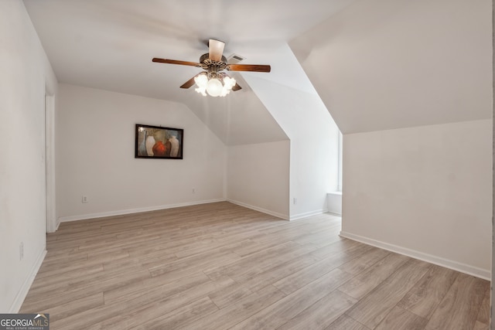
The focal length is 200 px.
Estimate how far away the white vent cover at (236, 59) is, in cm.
270.9
